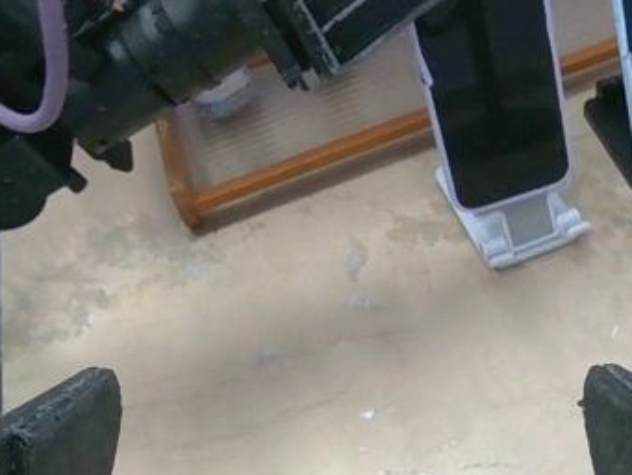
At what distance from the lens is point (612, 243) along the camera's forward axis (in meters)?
0.504

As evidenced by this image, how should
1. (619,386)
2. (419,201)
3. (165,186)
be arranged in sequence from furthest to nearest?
(165,186) > (419,201) > (619,386)

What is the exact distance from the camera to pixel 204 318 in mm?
552

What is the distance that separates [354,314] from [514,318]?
0.336 feet

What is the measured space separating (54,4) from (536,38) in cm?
25.4

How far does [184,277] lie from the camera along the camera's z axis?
58.6 centimetres

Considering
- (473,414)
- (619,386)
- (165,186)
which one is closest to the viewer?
(619,386)

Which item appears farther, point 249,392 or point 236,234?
point 236,234

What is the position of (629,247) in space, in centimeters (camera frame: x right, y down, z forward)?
(19.8, 0.7, 49.9)

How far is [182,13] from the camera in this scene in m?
0.387

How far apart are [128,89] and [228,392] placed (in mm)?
199

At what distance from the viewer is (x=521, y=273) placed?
507 mm

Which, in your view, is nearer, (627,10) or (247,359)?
(627,10)

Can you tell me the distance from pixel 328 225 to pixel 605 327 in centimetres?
21.1

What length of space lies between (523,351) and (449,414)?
60 millimetres

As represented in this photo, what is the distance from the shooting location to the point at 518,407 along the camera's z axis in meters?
0.440

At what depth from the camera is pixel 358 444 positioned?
450 millimetres

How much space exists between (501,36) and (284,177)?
21.3cm

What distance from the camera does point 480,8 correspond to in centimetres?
44.2

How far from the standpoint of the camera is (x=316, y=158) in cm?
61.0

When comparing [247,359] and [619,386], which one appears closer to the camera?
[619,386]

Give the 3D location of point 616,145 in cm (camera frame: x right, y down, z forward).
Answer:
(21.0, -6.4, 55.6)

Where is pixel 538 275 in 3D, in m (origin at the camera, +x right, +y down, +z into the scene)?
(0.141, 0.024, 0.502)
